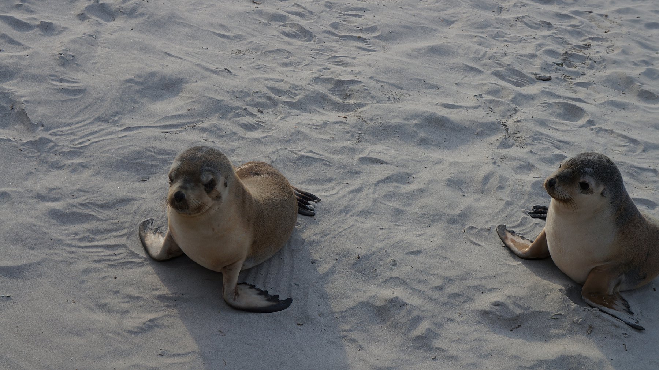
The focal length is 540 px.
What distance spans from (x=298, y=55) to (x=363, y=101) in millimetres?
1216

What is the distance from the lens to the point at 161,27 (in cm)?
659

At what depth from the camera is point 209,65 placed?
609 centimetres

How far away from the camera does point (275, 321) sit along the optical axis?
3436 millimetres

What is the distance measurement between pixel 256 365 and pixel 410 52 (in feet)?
17.2

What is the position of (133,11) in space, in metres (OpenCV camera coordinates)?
(-2.40, -2.13, 6.66)

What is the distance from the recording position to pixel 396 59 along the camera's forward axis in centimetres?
704

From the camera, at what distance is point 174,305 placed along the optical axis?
3430 millimetres

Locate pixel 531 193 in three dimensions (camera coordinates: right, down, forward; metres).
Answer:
(1.89, 0.08, 5.10)

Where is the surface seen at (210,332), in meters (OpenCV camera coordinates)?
(-0.72, 0.89, 3.28)

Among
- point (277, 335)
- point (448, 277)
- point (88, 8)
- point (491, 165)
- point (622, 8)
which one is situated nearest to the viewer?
point (277, 335)

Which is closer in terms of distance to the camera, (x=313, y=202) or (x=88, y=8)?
(x=313, y=202)

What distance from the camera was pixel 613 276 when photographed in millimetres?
3932

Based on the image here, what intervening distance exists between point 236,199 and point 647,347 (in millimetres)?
2867

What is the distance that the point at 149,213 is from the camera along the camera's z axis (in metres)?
4.17

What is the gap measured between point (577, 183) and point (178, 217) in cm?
276

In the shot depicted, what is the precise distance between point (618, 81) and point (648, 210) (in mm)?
3117

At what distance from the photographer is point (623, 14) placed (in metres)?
9.72

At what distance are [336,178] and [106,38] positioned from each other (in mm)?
3208

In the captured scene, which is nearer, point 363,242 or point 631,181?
point 363,242

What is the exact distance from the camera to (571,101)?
6801 mm

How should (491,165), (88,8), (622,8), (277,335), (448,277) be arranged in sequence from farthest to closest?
(622,8) → (88,8) → (491,165) → (448,277) → (277,335)
